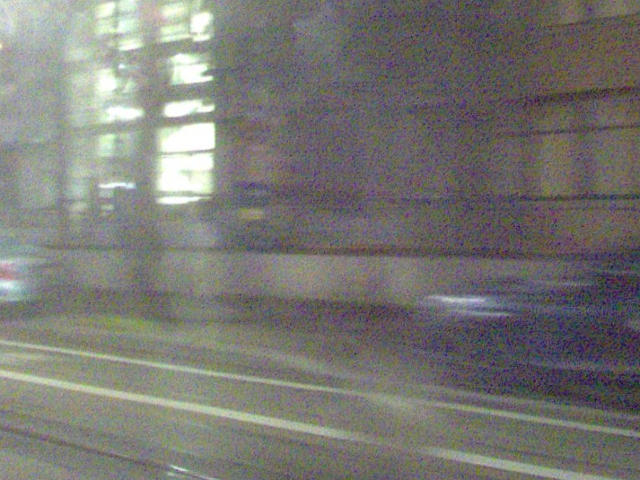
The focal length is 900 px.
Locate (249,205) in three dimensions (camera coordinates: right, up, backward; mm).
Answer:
(-1612, 782, -20210)

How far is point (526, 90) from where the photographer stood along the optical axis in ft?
74.4

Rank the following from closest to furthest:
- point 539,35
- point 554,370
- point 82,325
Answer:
point 554,370
point 82,325
point 539,35

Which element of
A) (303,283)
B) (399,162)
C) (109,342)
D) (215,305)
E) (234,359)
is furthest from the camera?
(399,162)

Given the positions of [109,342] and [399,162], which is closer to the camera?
[109,342]

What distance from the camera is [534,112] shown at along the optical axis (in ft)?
76.4

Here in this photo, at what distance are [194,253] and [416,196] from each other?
6014 millimetres

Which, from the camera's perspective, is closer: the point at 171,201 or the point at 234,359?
the point at 234,359

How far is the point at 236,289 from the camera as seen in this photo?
55.6 ft

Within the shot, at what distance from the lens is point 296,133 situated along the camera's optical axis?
76.0ft

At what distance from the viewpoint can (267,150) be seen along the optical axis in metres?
24.3

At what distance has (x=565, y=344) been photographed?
826 cm

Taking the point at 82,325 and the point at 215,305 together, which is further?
the point at 215,305

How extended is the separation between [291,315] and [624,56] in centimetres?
1114

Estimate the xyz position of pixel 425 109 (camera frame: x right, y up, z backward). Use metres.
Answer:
(2.23, 2.73, -19.48)

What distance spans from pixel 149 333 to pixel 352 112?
973 centimetres

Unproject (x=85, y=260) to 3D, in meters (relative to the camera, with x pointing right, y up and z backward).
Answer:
(-5.22, -0.44, -19.57)

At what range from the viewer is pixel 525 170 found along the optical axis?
2254 centimetres

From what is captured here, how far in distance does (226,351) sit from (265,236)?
915 centimetres

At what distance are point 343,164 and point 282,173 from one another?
2.06 meters

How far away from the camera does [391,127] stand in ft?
68.3

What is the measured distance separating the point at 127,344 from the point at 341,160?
13331mm

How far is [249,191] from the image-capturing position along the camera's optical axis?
20032 millimetres
